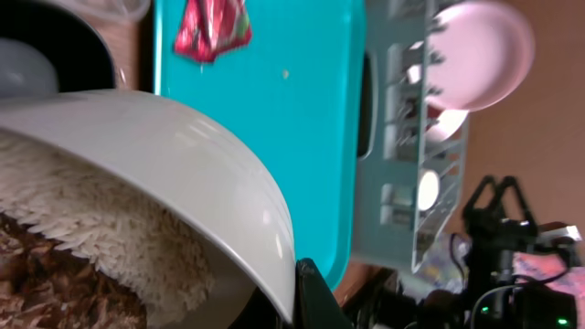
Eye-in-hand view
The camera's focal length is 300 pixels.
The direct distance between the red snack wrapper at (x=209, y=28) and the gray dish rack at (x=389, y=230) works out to 35.3 centimeters.
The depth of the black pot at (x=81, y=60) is 13.8 centimeters.
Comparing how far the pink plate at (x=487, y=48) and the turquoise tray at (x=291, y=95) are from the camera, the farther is the pink plate.
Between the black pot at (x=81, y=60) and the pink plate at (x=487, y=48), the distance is 60.3 centimeters.
